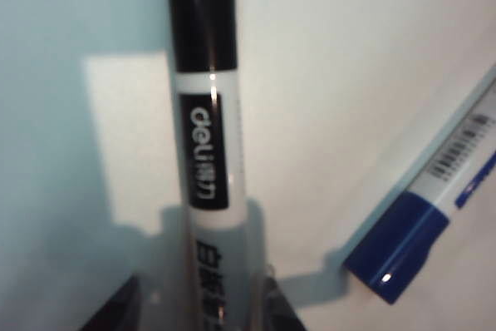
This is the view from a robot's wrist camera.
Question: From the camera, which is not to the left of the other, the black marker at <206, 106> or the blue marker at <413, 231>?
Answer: the blue marker

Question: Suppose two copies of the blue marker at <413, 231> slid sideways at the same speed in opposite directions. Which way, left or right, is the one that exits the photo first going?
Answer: right

